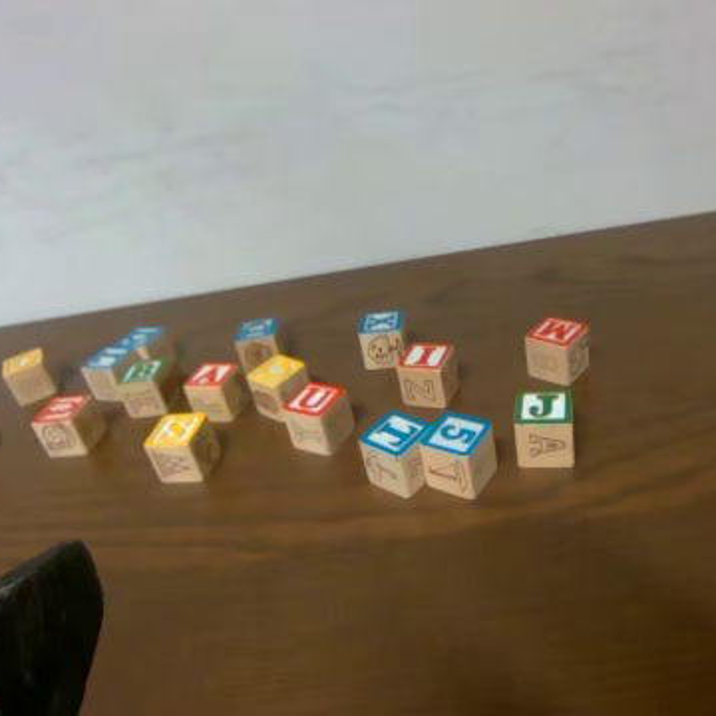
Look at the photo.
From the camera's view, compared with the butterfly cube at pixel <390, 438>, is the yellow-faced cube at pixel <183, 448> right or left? Left.
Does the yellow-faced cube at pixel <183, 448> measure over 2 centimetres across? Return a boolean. True
